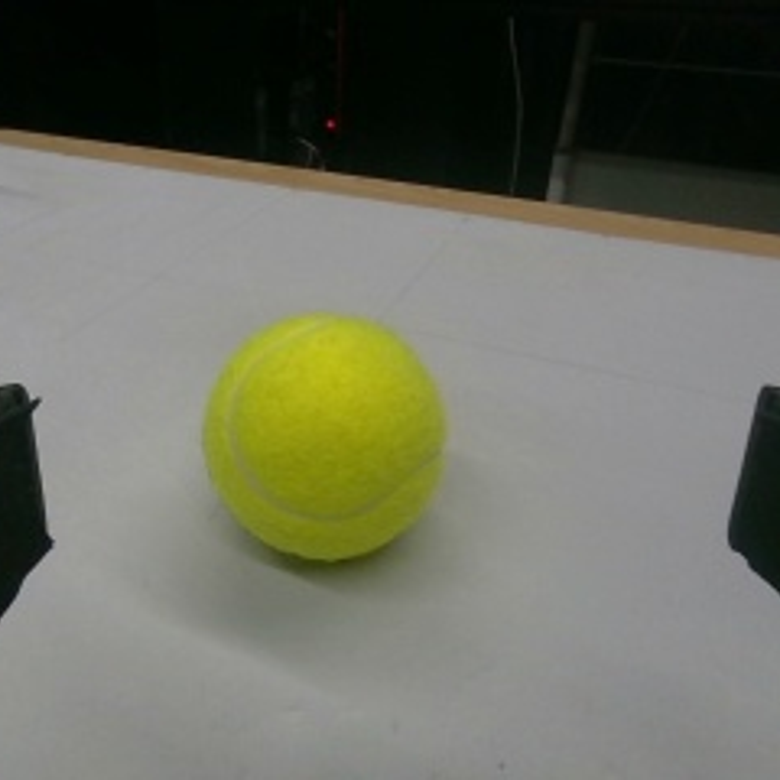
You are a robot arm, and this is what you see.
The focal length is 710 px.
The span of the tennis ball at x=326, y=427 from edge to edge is 6.2cm.
